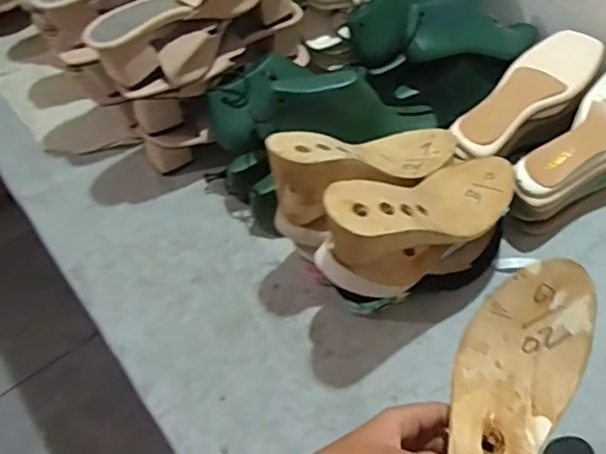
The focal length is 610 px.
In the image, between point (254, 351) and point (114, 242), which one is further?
point (114, 242)

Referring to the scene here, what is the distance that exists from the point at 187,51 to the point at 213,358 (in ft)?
1.114

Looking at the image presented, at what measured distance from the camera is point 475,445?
0.394 m

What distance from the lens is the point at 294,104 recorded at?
27.79 inches

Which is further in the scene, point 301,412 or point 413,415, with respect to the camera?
point 301,412

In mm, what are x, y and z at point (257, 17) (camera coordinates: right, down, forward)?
(-54, -257, 752)

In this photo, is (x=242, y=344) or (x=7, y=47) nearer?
(x=242, y=344)

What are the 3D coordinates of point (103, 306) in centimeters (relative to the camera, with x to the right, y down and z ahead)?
(-22.6, 9.0, 75.4)

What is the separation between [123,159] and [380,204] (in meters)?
0.458

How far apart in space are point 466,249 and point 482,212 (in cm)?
8.5

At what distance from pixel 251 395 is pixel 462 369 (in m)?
0.305

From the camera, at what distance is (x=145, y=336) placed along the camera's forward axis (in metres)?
0.728

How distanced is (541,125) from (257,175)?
0.367 m

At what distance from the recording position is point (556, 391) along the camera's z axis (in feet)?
1.326

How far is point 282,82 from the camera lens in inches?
27.40

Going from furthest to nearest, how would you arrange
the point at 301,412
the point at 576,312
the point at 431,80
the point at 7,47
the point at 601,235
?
1. the point at 7,47
2. the point at 431,80
3. the point at 601,235
4. the point at 301,412
5. the point at 576,312

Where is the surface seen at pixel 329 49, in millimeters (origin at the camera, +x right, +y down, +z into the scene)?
(39, -247, 845)

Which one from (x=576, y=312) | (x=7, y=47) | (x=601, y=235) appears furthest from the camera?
(x=7, y=47)

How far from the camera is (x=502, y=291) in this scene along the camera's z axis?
418mm

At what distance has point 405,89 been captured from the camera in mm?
805

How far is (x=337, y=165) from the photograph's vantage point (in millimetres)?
585

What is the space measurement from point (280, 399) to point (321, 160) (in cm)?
25.9

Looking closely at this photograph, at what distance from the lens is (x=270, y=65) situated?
2.425 feet
